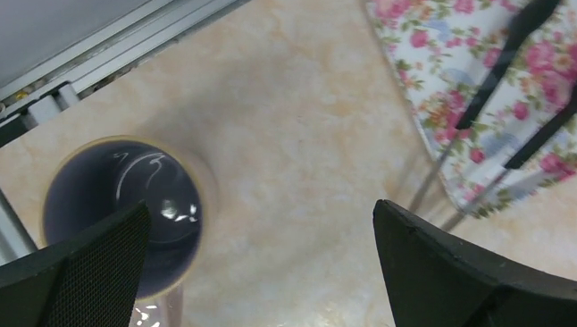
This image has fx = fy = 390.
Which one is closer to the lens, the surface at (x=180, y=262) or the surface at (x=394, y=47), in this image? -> the surface at (x=180, y=262)
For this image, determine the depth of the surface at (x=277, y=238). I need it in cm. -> 31.6 centimeters
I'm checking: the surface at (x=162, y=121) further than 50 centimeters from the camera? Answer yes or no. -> no
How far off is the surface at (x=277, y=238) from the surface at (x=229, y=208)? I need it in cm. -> 4.6 centimeters
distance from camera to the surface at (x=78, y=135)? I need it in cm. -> 29.2 centimeters
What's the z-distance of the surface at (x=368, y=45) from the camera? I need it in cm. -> 32.3 centimeters
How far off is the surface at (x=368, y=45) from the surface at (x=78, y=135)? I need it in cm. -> 24.6 centimeters
